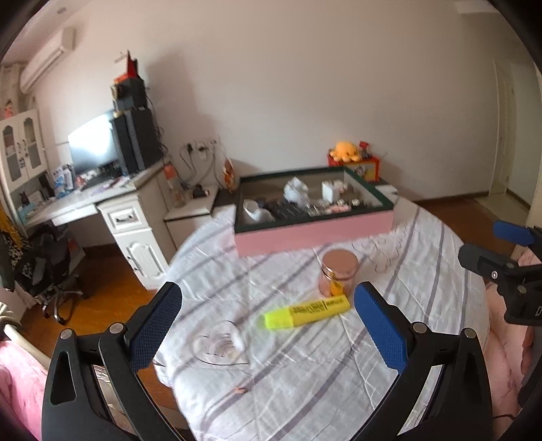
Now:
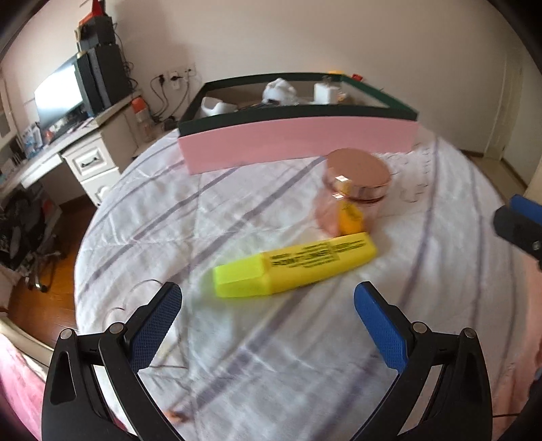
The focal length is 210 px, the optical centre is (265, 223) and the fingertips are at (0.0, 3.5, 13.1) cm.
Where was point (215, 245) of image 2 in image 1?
[262, 303]
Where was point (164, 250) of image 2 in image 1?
[231, 305]
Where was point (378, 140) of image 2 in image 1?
[365, 228]
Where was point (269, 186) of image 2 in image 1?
[291, 269]
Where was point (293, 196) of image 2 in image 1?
[306, 275]
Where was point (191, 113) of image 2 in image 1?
[238, 214]
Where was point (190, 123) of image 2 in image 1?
[241, 227]
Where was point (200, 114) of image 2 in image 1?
[245, 217]
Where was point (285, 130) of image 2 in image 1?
[301, 231]
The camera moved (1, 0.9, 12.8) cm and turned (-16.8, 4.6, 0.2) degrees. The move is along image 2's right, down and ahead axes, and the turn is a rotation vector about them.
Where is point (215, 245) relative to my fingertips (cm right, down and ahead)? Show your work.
Match in image 1: (262, 303)
Lens distortion: small
Corrected for the turn = (262, 303) rotated by (16.8, -4.6, -0.2) degrees = (246, 238)
Disparity in x = 246 - 215 = 31 px
Pixels from centre = 246 - 265 = -19 px
Depth = (focal length * move right - pixels from centre * move ahead) / disparity = (210 * 1 - (-19) * 12.8) / 31 = (210 - (-243.2)) / 31 = 453.2 / 31 = 14.6 cm
Right of the camera = (x - centre x) * depth / focal length = (215 - 265) * 14.6 / 210 = -3.5 cm
Down from the camera = (y - centre y) * depth / focal length = (245 - 223) * 14.6 / 210 = 1.5 cm
Offset = (right, down, depth) - fingertips = (-3.5, 1.5, 14.6) - (0.0, 3.5, 13.1) = (-3.5, -2.0, 1.5) cm
Between the fingers? no
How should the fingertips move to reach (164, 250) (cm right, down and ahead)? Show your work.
Match in image 1: (231, 305)
Lens distortion: too large to triangulate
Estimated depth: about 14.2 cm
Right of the camera: about -7.6 cm
Down from the camera: about 2.1 cm
Offset = (right, down, depth) - fingertips = (-7.6, 2.1, 14.2) - (0.0, 3.5, 13.1) = (-7.6, -1.4, 1.1) cm
Between the fingers? no
